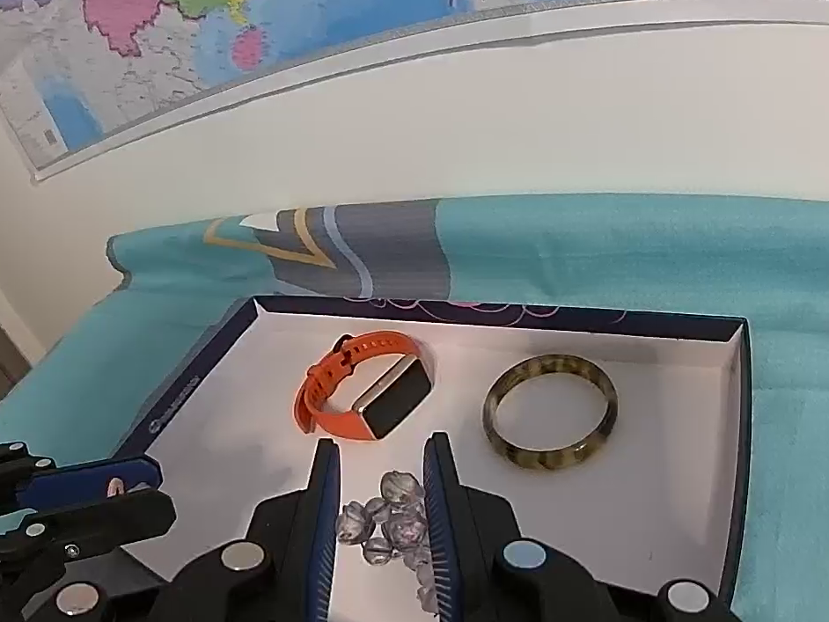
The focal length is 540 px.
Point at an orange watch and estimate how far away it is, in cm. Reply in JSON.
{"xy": [396, 395], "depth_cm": 25.7}
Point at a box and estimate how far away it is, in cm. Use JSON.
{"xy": [655, 510], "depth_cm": 18.0}
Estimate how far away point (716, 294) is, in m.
0.256
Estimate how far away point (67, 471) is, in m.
0.179
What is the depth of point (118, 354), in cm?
43.6
